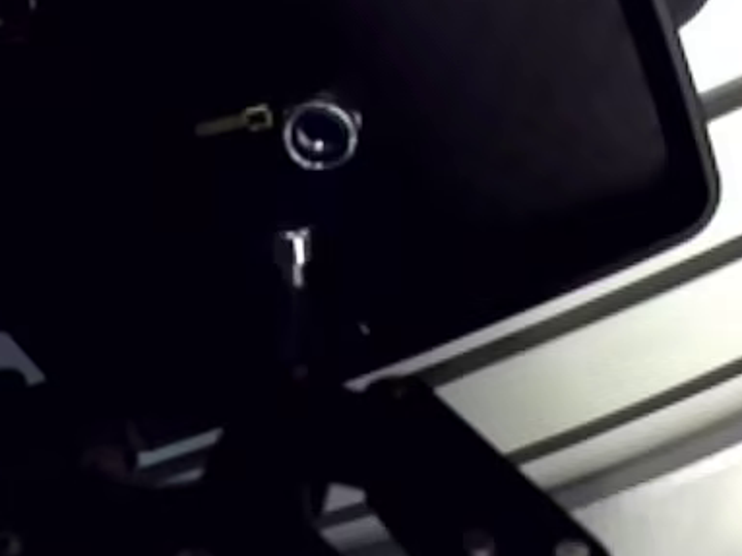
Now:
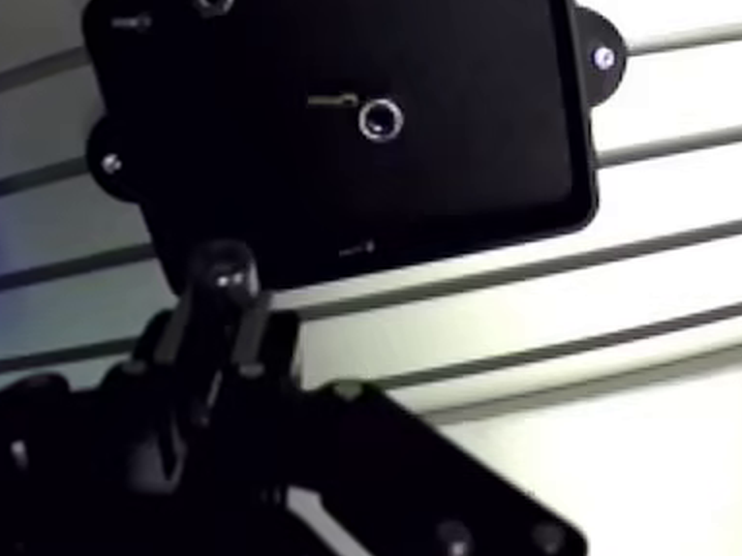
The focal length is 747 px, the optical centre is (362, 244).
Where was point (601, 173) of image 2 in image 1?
[715, 127]
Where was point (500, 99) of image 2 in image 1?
[520, 46]
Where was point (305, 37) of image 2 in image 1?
[161, 29]
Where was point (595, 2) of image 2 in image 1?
out of view
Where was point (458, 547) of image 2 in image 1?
on the gripper
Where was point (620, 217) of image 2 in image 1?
out of view
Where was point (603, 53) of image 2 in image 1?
out of view
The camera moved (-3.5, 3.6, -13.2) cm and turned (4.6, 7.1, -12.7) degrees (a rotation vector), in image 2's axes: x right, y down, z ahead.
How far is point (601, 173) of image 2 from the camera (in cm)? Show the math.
Same point in image 1: (715, 127)
Lens distortion: too large to triangulate
Depth by eye ~ 33.2 cm
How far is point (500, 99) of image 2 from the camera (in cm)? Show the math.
Same point in image 1: (520, 46)
Lens distortion: too large to triangulate
Depth by eye ~ 31.3 cm
